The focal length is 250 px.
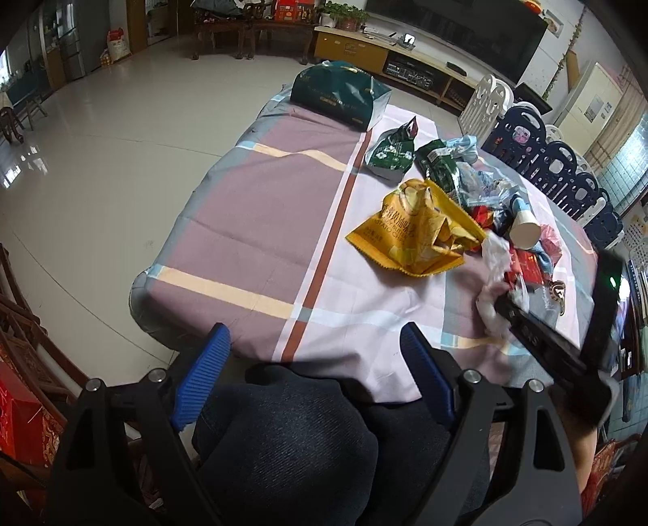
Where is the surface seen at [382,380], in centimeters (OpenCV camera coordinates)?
(5.9, 10.4, 19.1)

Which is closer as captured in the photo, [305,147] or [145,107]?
[305,147]

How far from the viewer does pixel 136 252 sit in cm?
73.1

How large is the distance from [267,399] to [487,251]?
0.264 metres

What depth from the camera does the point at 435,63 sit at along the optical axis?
1473 mm

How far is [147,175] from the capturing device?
2.990 ft

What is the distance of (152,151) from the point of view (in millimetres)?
993

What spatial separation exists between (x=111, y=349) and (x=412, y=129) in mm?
949

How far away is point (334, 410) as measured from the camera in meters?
0.142

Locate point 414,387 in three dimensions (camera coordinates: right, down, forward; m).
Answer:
(0.092, 0.116, 0.192)

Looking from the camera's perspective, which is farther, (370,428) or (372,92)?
(372,92)

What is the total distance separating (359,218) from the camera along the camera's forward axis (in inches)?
10.98

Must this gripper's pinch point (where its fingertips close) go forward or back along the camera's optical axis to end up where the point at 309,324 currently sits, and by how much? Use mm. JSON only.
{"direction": "forward", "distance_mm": 80}

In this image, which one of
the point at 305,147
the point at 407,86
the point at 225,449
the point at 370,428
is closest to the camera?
the point at 225,449

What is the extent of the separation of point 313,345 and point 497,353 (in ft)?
0.711

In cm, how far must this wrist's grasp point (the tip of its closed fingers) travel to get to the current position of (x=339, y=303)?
9.8

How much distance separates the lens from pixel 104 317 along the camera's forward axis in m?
0.591

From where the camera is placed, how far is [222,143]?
106.9cm

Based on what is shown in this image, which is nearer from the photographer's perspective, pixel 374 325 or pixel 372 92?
pixel 374 325

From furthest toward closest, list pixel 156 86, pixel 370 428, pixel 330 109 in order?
pixel 156 86
pixel 330 109
pixel 370 428

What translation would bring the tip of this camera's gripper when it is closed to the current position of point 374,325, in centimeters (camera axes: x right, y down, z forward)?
(5.2, 2.1, 7.3)

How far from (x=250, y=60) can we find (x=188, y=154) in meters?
1.561

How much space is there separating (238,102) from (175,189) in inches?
31.58

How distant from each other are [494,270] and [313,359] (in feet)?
0.712

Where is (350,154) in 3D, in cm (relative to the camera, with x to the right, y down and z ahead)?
(5.3, -15.3, 33.6)

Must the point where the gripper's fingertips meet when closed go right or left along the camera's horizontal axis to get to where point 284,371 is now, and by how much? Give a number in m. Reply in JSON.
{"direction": "left", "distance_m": 0.022}

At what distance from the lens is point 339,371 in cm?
19.1
